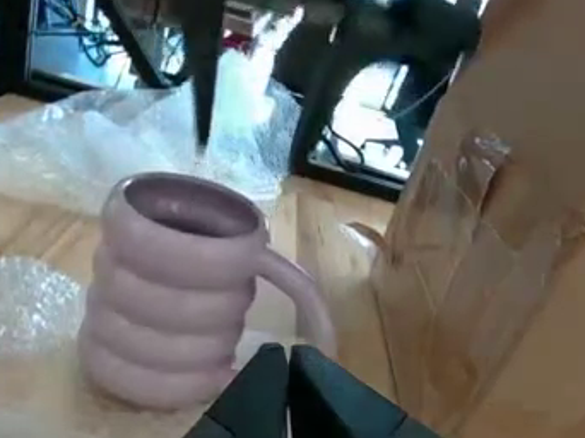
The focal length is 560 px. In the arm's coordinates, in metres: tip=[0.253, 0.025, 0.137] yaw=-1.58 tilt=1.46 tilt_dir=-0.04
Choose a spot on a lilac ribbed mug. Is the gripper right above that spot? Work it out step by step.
Lilac ribbed mug: at (183, 255)
Going straight down, the gripper lands: below the image
Gap right in the image ≈ -0.030 m
Gap up in the image ≈ 0.126 m
Image right, in the arm's axes = (cos(yaw), sin(yaw)) = (cos(-1.58), sin(-1.58)) = (-0.009, -1.000)
Image up, in the arm's axes = (-sin(yaw), cos(yaw)) = (1.000, -0.009)
Move = gap right × image right + gap up × image up = -0.030 × (-0.009, -1.000) + 0.126 × (1.000, -0.009) = (0.126, 0.029) m
New position = tip + move = (0.253, 0.025) + (0.126, 0.029) = (0.379, 0.054) m
Length of the move = √(0.126² + 0.029²) = 0.129 m
Lined up (within 0.02 m)? 0.129 ≥ 0.02, so no
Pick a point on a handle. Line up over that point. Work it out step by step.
Handle: at (277, 271)
Going straight down, the gripper lands: below the image
Gap right in the image ≈ 0.014 m
Gap up in the image ≈ 0.144 m
Image right, in the arm's axes = (cos(yaw), sin(yaw)) = (cos(-1.58), sin(-1.58)) = (-0.009, -1.000)
Image up, in the arm's axes = (-sin(yaw), cos(yaw)) = (1.000, -0.009)
Move = gap right × image right + gap up × image up = 0.014 × (-0.009, -1.000) + 0.144 × (1.000, -0.009) = (0.144, -0.015) m
New position = tip + move = (0.253, 0.025) + (0.144, -0.015) = (0.397, 0.010) m
Length of the move = √(0.144² + (-0.015)²) = 0.145 m
Lined up already (within 0.02 m)? 0.145 ≥ 0.02, so no
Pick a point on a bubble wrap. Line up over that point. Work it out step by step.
Bubble wrap: at (50, 158)
Going straight down, the gripper lands: below the image
Gap right in the image ≈ -0.161 m
Gap up in the image ≈ 0.376 m
Image right, in the arm's axes = (cos(yaw), sin(yaw)) = (cos(-1.58), sin(-1.58)) = (-0.009, -1.000)
Image up, in the arm's axes = (-sin(yaw), cos(yaw)) = (1.000, -0.009)
Move = gap right × image right + gap up × image up = -0.161 × (-0.009, -1.000) + 0.376 × (1.000, -0.009) = (0.377, 0.158) m
New position = tip + move = (0.253, 0.025) + (0.377, 0.158) = (0.630, 0.183) m
Length of the move = √(0.377² + 0.158²) = 0.409 m
Lined up already (within 0.02 m)? 0.409 ≥ 0.02, so no
